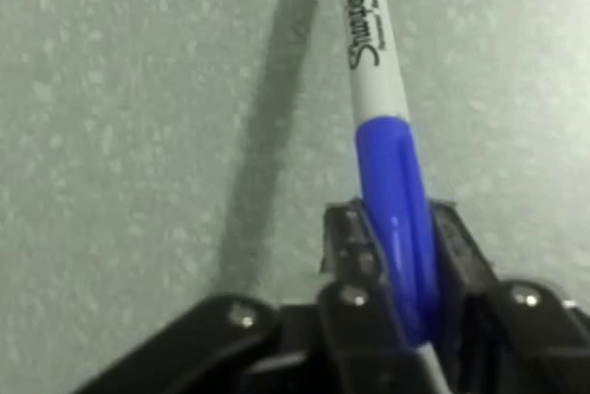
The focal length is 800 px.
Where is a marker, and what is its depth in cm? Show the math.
Location: (392, 177)
Edge pixels: (355, 129), (407, 118)
Size in the image = sqrt((407 - 355)^2 + (129 - 118)^2) = 53 px
Physical size ≈ 1.1 cm
Depth = focal length * physical size / size in the image = 800 * 1.1 / 53 = 16.6 cm
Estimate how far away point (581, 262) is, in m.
0.227
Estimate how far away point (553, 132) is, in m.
0.237
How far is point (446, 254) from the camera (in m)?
0.144
